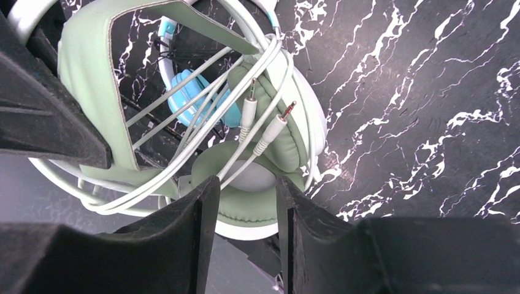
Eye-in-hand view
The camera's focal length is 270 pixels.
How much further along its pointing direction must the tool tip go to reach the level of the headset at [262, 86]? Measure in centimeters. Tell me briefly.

Something like 6.5 cm.

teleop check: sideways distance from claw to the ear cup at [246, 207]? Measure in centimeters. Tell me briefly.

It's 0.3 cm left.

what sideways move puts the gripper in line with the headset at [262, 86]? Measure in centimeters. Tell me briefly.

That's 1.0 cm right.

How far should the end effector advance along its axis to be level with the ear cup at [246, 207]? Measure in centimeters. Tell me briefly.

1.6 cm ahead.

